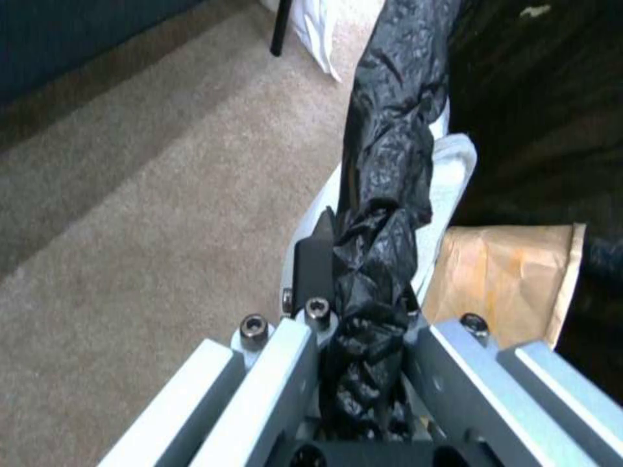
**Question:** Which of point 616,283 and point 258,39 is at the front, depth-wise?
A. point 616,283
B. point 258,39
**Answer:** A.

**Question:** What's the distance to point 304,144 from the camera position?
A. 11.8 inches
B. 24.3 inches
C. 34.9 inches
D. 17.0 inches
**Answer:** B.

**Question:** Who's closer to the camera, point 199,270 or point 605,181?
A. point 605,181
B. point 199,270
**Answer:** A.

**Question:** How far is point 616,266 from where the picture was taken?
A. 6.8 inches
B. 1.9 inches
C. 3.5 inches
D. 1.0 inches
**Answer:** A.

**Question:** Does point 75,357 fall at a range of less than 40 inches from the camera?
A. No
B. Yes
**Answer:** B.

